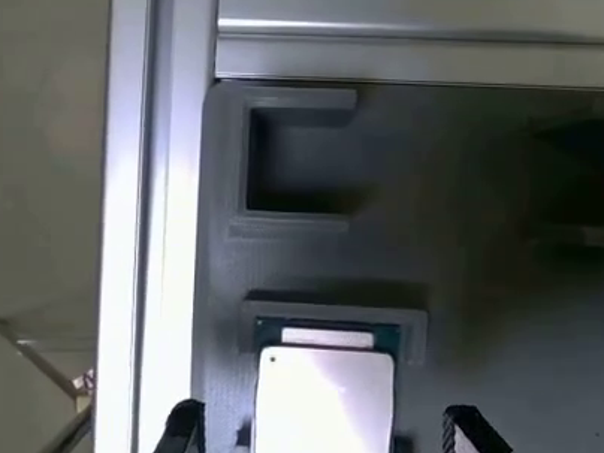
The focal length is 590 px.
<question>Camera-to-cpu @ <323, 411> range, in m? Format: JSON</question>
<answer>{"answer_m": 0.179}</answer>
<question>Figure out whether the grey plastic fixture @ <540, 311> or point <56, 287> is nearer the camera. Format: JSON</question>
<answer>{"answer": "grey plastic fixture @ <540, 311>"}</answer>
<question>Relative to point <238, 114>, how far back does point <373, 33> sit, in m? Format: JSON</question>
<answer>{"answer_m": 0.043}</answer>
<question>Is point <29, 378> more in the foreground than point <112, 30>? Format: JSON</question>
<answer>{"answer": false}</answer>
<question>What's the range from the camera to point <68, 289>, in m? Format: JSON</question>
<answer>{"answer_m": 0.978}</answer>
<question>distance from camera to point <48, 150>, in m? Format: JSON</question>
<answer>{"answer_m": 0.976}</answer>
